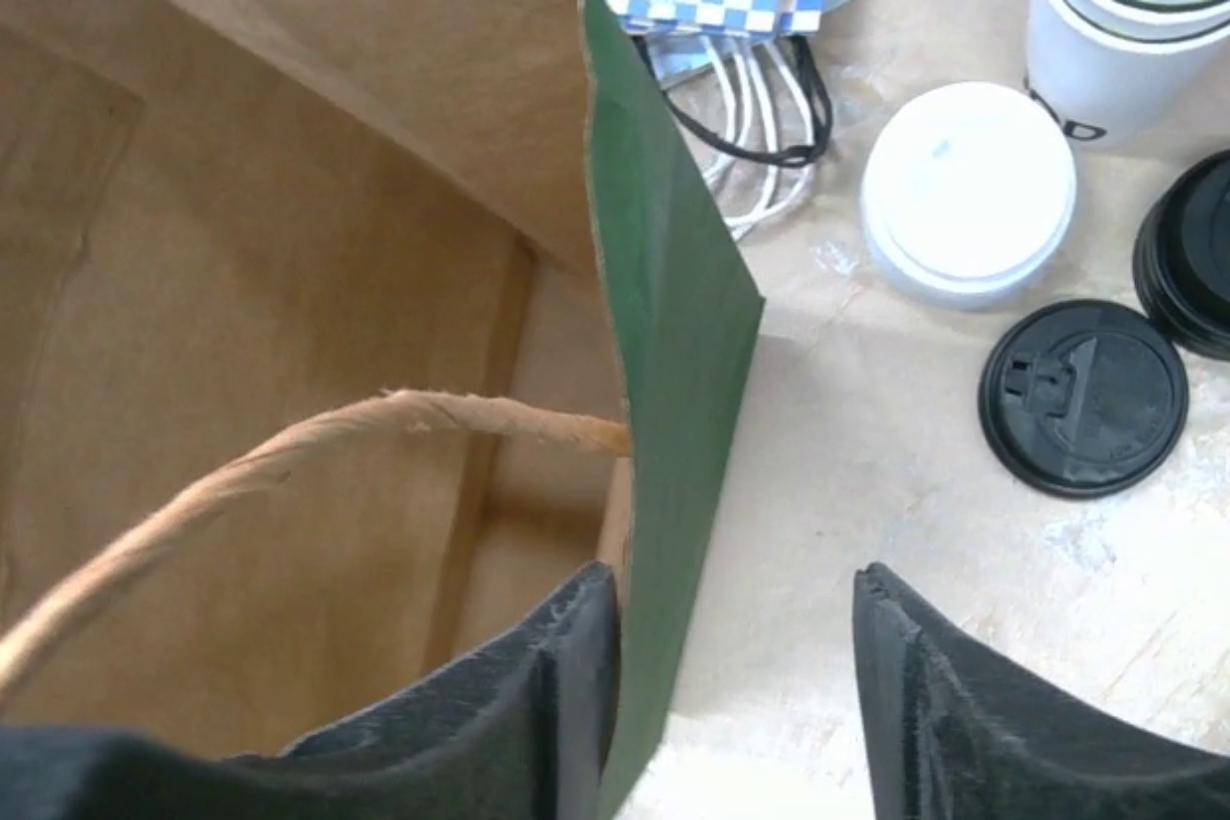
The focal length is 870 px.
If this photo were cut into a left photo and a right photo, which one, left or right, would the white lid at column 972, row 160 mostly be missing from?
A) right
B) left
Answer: B
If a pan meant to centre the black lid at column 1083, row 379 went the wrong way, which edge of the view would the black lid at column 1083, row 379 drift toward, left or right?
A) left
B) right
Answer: B
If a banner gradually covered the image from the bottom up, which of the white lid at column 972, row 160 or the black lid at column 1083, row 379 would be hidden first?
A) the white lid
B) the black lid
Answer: B
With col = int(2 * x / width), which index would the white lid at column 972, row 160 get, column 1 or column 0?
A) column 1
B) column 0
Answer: A
